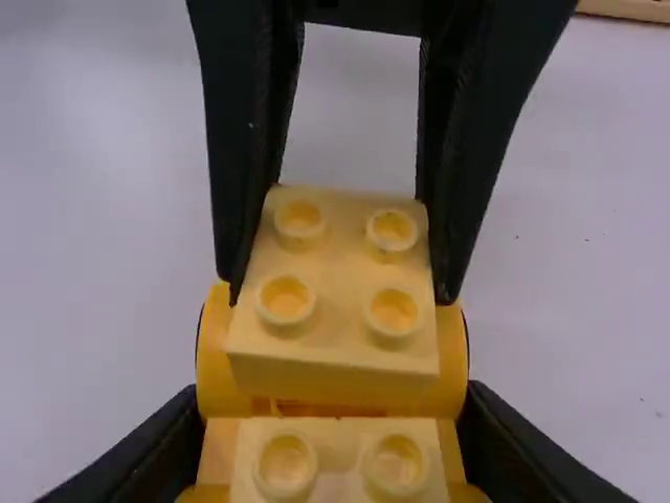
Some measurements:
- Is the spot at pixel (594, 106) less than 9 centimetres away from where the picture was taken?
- no
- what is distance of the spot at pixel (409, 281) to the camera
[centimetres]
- approximately 7 centimetres
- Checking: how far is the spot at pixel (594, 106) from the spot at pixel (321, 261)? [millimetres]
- approximately 223 millimetres
